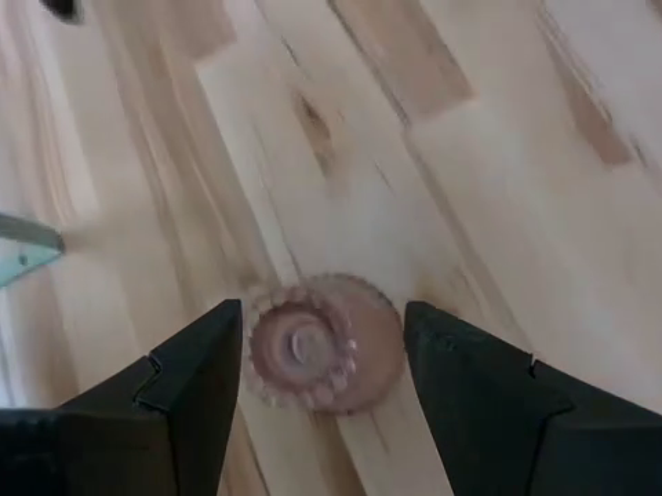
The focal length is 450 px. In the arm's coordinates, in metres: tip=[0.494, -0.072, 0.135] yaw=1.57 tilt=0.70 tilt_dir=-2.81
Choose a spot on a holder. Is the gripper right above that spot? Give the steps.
Holder: at (316, 347)
Where the gripper would land: (344, 343)
Gap right in the image ≈ -0.009 m
Gap up in the image ≈ -0.002 m
Image right, in the arm's axes = (cos(yaw), sin(yaw)) = (cos(1.57), sin(1.57)) = (0.001, 1.000)
Image up, in the arm's axes = (-sin(yaw), cos(yaw)) = (-1.000, 0.001)
Move = gap right × image right + gap up × image up = -0.009 × (0.001, 1.000) + (-0.002) × (-1.000, 0.001) = (0.002, -0.009) m
New position = tip + move = (0.494, -0.072) + (0.002, -0.009) = (0.496, -0.081) m
Length of the move = √(0.002² + (-0.009)²) = 0.009 m
Lined up (within 0.02 m)? 0.009 < 0.02, so yes
